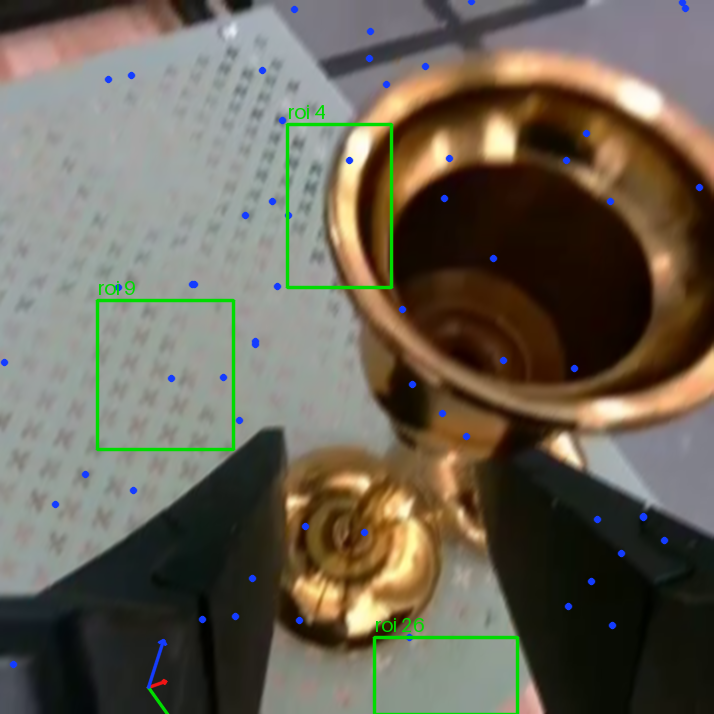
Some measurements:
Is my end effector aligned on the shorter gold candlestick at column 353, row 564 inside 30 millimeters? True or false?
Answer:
False
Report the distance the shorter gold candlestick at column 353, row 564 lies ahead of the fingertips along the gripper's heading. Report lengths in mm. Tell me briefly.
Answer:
Still 78 millimeters.
